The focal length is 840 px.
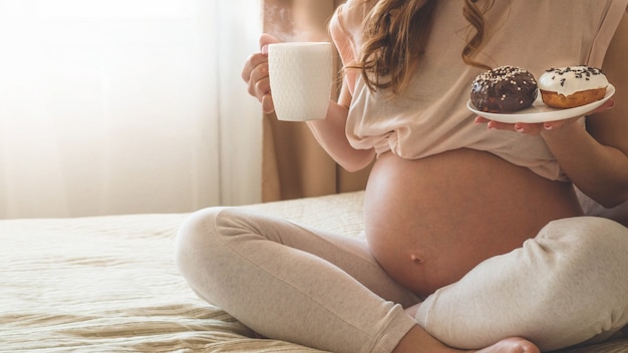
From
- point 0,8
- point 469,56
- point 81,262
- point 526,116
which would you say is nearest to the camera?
point 526,116

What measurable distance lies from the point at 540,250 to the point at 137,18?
1.65 metres

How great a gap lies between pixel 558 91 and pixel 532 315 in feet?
0.93

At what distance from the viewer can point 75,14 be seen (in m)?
2.37

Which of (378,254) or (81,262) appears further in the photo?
(81,262)

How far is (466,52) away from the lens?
4.06 ft

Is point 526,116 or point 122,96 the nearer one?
point 526,116

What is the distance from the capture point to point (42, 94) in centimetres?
237

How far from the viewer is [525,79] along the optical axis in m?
1.10

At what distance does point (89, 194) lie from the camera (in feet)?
8.15

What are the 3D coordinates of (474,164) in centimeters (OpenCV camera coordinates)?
(23, -2, 123)

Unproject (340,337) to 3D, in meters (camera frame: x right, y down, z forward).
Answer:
(0.04, 0.22, 1.14)

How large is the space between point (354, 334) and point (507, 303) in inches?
8.2

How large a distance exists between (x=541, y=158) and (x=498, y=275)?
0.21 m

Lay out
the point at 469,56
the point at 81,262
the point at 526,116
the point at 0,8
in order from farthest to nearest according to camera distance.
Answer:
the point at 0,8
the point at 81,262
the point at 469,56
the point at 526,116

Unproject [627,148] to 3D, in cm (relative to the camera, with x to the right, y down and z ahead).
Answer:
(46, -4, 123)

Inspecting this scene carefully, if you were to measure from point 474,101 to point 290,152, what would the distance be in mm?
1497

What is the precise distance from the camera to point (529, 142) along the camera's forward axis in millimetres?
1209

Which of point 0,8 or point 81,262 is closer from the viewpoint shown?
point 81,262

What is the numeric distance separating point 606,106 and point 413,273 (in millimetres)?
383

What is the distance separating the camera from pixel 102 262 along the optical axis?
161 cm

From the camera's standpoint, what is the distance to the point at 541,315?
1039 millimetres

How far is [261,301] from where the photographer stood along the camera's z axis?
1.20m
